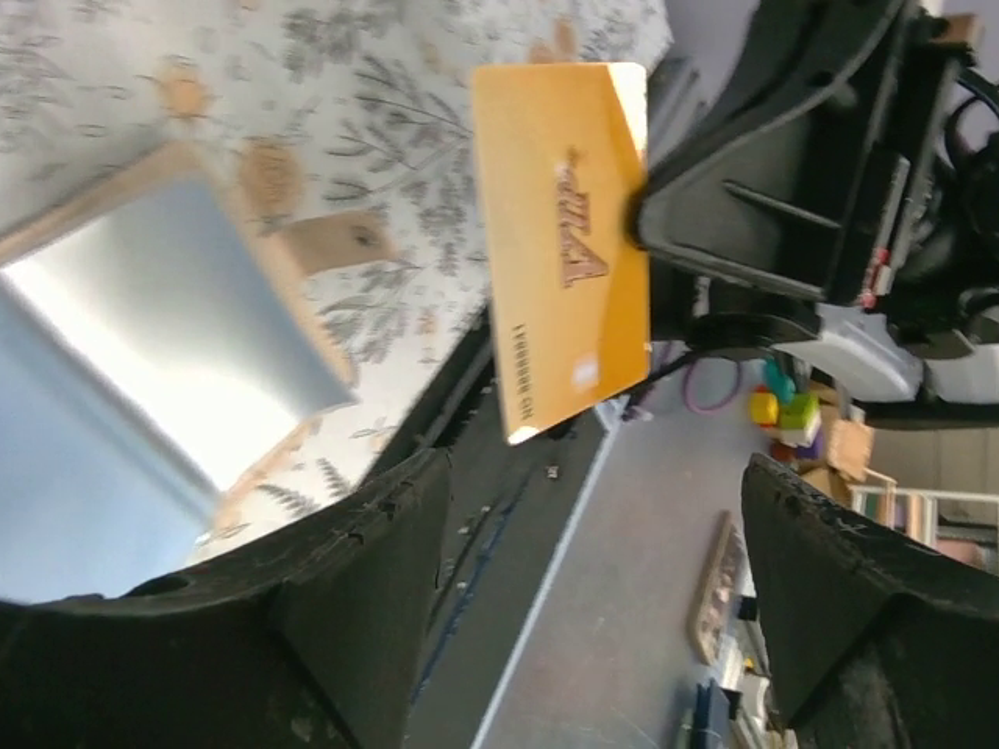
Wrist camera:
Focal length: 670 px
Input: Are my finger tips less than 6.9 centimetres off from the card holder @ (139,312)?
Output: Nope
Input: How much farther forward along the gripper's axis is the orange credit card @ (561,242) than the fingertips?
Output: About 4.5 centimetres
Input: So if I just push forward from here, do I pass within 1.1 centimetres of the orange credit card @ (561,242)?
Output: Nope
